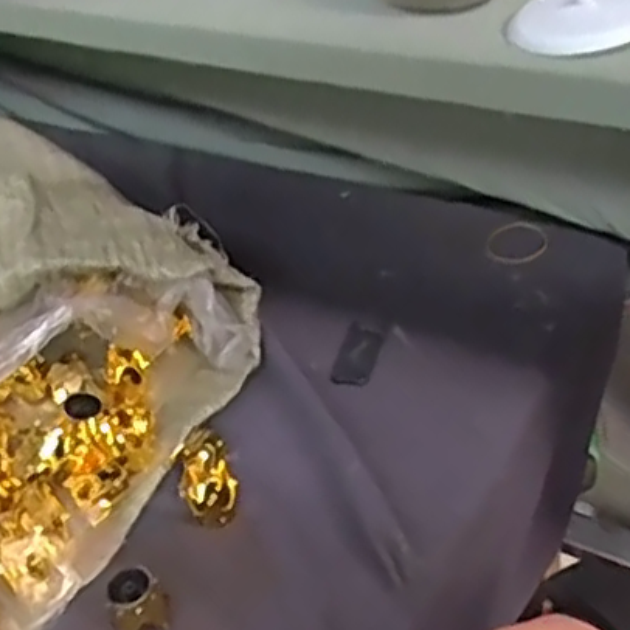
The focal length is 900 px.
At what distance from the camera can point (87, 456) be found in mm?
475

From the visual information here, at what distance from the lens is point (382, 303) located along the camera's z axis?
1.941ft

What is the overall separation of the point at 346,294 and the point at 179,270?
0.14m

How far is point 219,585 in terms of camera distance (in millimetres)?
431

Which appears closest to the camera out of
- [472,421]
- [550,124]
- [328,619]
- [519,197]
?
[328,619]

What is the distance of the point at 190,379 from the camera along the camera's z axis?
1.795 ft

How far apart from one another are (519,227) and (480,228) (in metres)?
0.03

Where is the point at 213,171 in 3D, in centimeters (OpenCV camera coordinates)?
(-8.7, -12.3, 77.0)

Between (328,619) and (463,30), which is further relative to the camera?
(463,30)

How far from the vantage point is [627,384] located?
3.710 ft

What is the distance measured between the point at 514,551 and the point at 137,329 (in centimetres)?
23.8

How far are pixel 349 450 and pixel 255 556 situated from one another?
7.2cm

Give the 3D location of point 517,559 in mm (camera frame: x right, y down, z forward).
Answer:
(110, 133, 498)

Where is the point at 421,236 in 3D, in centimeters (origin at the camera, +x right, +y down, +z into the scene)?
(7.7, -5.7, 64.9)

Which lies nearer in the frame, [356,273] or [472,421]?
[472,421]

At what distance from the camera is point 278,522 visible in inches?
17.89

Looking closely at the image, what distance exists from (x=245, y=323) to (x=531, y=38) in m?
0.23

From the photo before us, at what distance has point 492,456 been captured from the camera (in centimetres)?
50.2

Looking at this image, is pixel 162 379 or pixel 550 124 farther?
pixel 162 379

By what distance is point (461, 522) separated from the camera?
0.47m

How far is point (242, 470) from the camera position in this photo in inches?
19.08

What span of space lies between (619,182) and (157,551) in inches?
12.83

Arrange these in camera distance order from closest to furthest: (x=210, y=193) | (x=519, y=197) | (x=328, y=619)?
(x=328, y=619) → (x=519, y=197) → (x=210, y=193)
